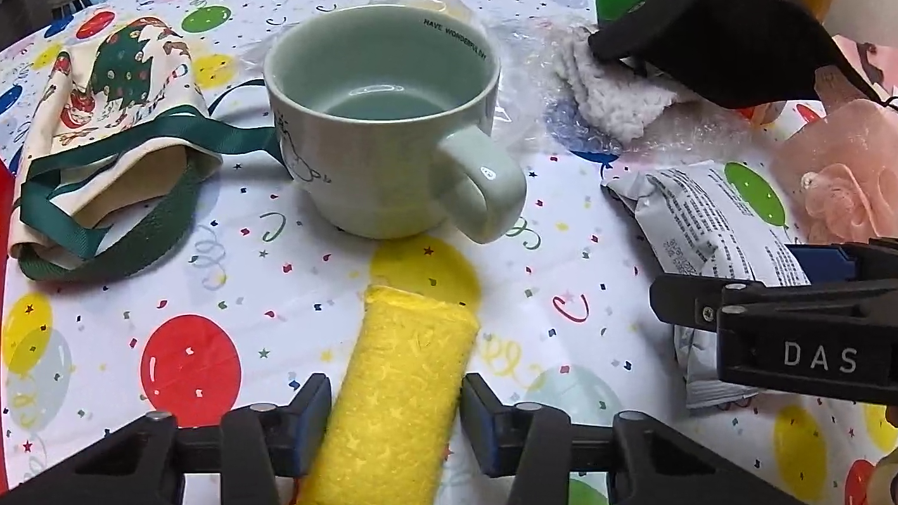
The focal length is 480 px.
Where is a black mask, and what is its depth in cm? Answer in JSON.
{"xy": [725, 28], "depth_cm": 18.7}
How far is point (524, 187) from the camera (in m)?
0.14
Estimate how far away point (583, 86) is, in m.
0.23
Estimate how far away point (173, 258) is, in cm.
20.0
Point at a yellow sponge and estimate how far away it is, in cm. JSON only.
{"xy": [376, 465], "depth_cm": 12.5}
